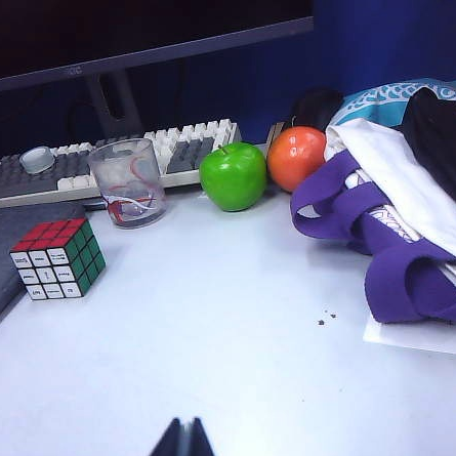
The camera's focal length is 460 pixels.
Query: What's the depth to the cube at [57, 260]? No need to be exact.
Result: 43 cm
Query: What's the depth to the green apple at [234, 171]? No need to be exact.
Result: 51 cm
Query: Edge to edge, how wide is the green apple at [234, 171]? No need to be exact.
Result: 7 cm
